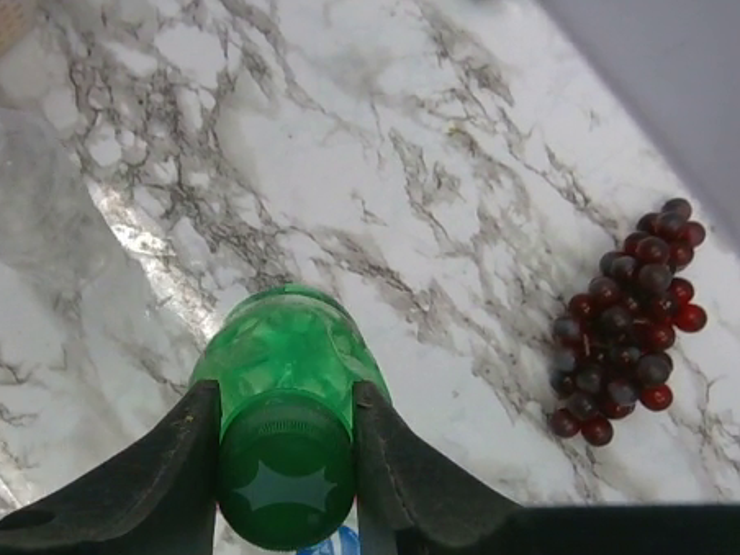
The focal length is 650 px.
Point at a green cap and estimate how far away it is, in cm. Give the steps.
Position in the image: (287, 455)
Endpoints: (218, 469), (352, 469)
Span in pixels = 352 − 218 = 134 px
Actual span ≈ 1.9 cm
Distance from the camera = focal length × actual span ÷ span in pixels = 650 × 1.9 ÷ 134 = 9.2 cm
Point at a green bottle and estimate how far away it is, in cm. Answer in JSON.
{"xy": [287, 354], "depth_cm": 17.6}
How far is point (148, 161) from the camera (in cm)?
45.5
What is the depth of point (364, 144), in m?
0.48
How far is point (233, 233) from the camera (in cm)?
45.4
